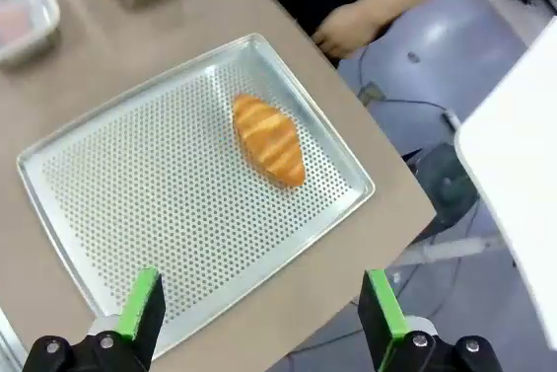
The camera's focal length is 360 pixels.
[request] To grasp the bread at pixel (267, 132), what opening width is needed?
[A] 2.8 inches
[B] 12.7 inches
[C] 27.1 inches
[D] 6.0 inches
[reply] A
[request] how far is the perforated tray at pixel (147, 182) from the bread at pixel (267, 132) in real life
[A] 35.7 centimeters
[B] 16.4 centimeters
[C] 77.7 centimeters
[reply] B
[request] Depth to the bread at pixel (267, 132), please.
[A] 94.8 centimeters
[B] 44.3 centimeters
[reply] B
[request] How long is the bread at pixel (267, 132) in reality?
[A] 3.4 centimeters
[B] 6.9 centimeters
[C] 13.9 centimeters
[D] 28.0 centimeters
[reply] C
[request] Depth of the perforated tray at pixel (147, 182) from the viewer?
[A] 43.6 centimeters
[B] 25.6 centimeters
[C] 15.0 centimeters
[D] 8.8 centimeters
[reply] A
